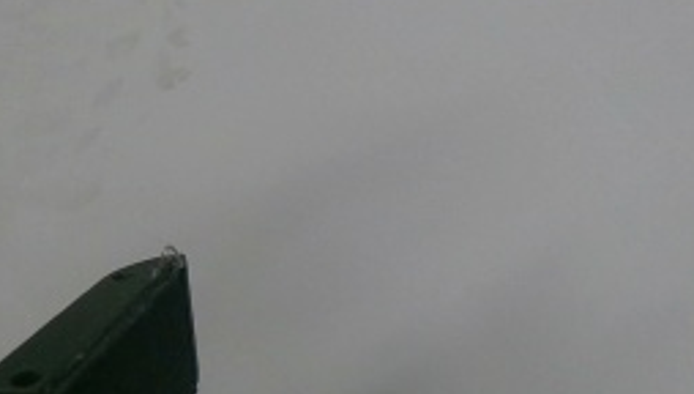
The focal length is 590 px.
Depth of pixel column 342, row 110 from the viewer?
Maybe 20.2 centimeters.
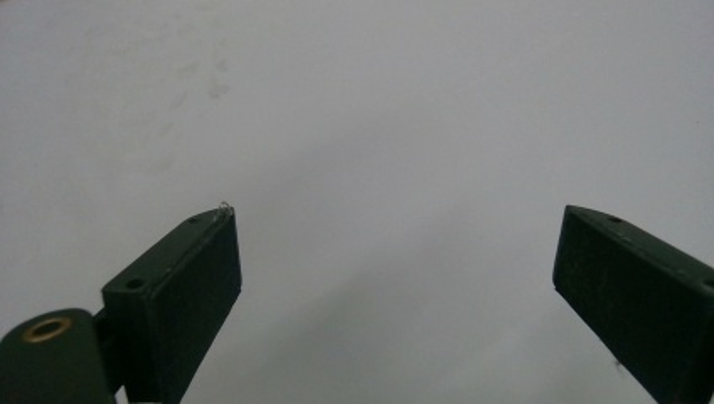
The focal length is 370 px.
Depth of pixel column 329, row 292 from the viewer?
Maybe 14.3 centimeters.
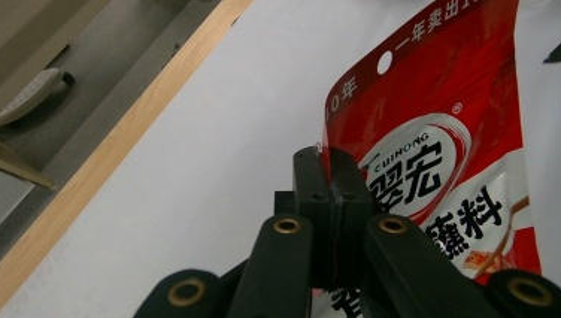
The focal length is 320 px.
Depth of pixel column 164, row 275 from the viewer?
Maybe 32.2 centimeters.
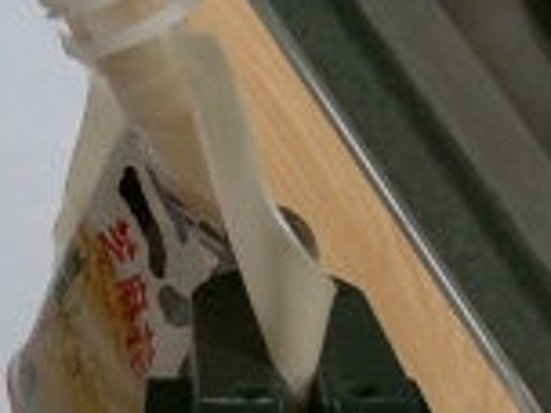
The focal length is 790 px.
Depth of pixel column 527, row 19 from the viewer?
Maybe 181.1 centimeters.
